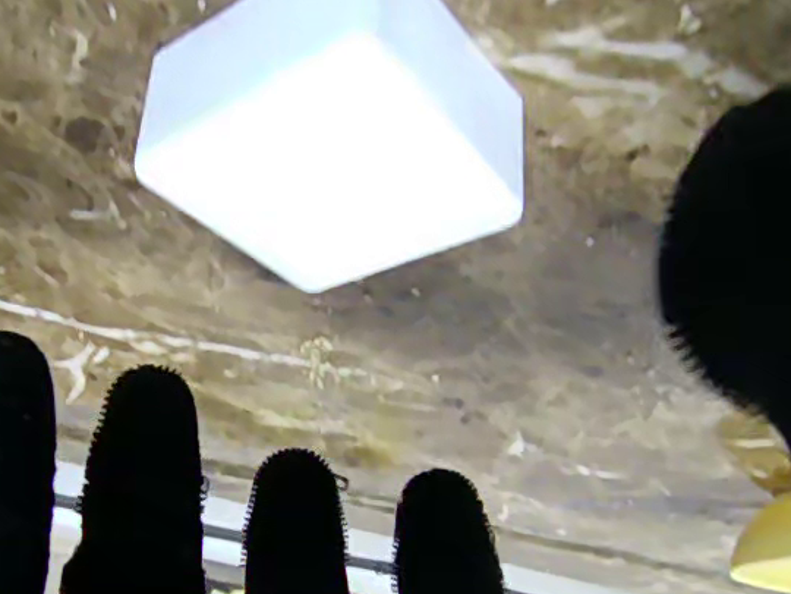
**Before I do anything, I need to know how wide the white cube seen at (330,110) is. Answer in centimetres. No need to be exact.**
6

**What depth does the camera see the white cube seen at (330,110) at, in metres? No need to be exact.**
0.14

